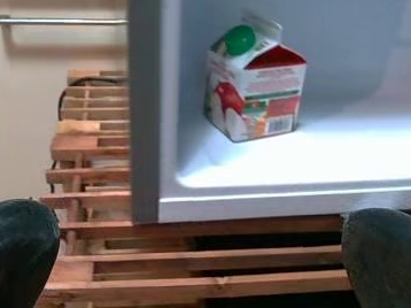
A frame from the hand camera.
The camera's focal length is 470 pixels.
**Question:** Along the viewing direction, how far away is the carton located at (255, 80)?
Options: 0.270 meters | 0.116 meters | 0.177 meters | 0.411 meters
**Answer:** 0.411 meters

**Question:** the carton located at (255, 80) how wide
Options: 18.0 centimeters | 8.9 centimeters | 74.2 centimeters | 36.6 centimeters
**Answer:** 8.9 centimeters

